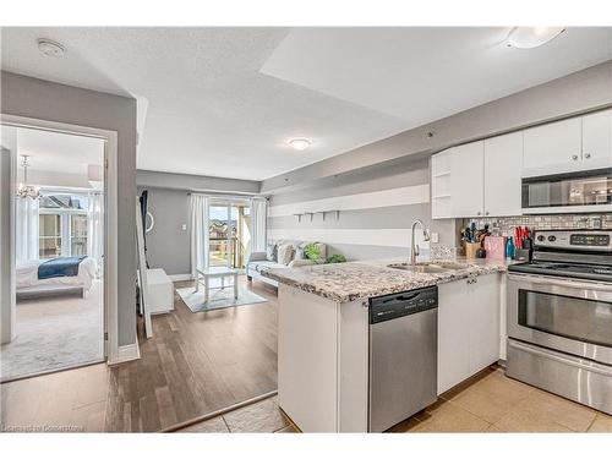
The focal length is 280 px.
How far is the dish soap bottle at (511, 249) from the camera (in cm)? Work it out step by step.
Edges: (509, 236), (511, 259)
Actual size: about 22.7 cm
Size in pixels = sqrt((511 - 509)^2 + (259 - 236)^2) = 23 px
Distance from the camera = focal length * actual size / size in pixels = 280 * 22.7 / 23 = 276.3 cm
